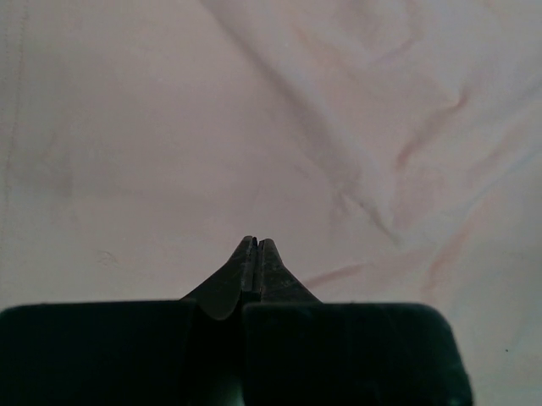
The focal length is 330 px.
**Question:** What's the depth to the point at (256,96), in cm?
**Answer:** ~20.1 centimeters

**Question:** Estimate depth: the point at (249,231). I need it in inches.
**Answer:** ~8.9 inches

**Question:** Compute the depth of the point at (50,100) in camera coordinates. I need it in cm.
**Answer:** ~18.3 centimeters

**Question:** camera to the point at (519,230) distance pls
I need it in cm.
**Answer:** ~26.3 centimeters

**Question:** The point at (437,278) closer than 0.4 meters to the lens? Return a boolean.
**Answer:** true

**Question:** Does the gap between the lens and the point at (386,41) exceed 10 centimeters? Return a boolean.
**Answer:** true

